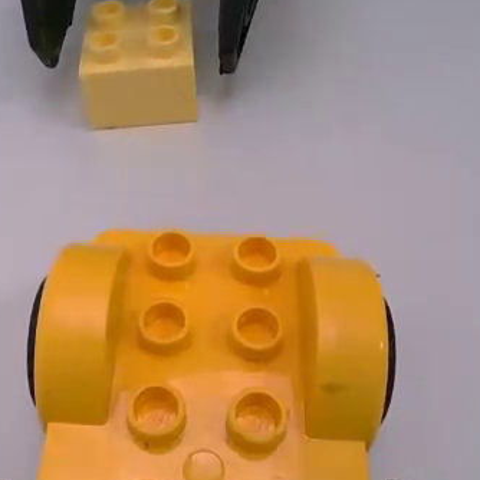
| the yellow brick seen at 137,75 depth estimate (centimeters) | 15.6 |
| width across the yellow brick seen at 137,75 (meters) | 0.032 |
